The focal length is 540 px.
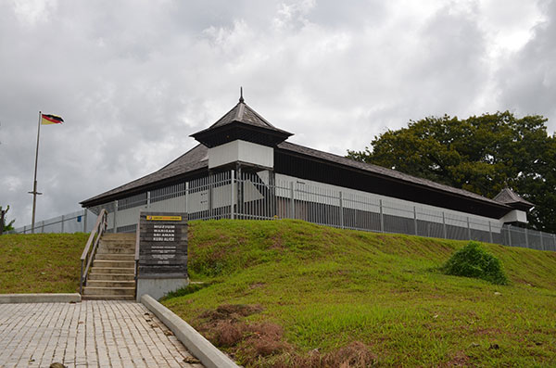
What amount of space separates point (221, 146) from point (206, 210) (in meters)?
3.01

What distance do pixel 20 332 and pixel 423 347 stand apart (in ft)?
21.1

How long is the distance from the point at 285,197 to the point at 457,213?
1758cm

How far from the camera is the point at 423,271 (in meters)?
14.5

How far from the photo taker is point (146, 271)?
46.0ft

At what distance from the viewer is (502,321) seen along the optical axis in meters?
7.51

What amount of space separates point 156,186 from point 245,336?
21478 millimetres

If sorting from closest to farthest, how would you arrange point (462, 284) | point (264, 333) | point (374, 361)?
1. point (374, 361)
2. point (264, 333)
3. point (462, 284)

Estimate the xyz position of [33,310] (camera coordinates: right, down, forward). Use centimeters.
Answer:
(-522, 272, 1153)

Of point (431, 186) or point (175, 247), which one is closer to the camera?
point (175, 247)

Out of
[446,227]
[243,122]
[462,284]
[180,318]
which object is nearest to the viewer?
[180,318]

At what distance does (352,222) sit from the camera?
78.8 feet

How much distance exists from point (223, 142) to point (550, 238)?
26356mm

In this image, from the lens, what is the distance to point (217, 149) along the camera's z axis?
23.3 m

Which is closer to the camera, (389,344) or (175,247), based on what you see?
(389,344)

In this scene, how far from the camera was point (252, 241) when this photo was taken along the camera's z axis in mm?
16672

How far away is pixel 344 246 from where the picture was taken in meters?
16.9

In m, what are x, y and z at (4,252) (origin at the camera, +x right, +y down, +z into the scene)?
(-9.20, 2.31, 18.12)

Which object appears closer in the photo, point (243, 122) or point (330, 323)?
point (330, 323)

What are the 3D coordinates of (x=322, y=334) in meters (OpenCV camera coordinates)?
(0.60, 2.01, 7.21)

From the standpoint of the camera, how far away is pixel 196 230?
59.5 ft

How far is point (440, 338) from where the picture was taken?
654 cm

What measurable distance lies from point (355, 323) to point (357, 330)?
0.91ft
